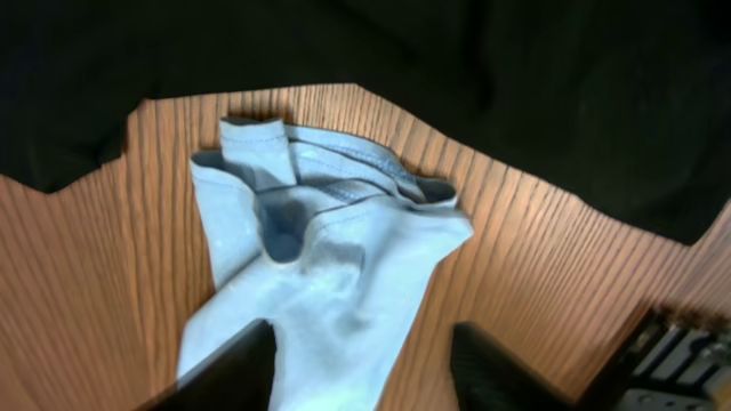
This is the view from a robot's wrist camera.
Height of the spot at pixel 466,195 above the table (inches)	0.0
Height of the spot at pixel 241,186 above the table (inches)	0.6
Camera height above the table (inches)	7.7
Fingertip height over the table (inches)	5.2
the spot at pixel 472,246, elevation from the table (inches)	0.0
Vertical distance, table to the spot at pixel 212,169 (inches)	0.7
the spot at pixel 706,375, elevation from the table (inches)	0.8
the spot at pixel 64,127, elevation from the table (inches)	0.9
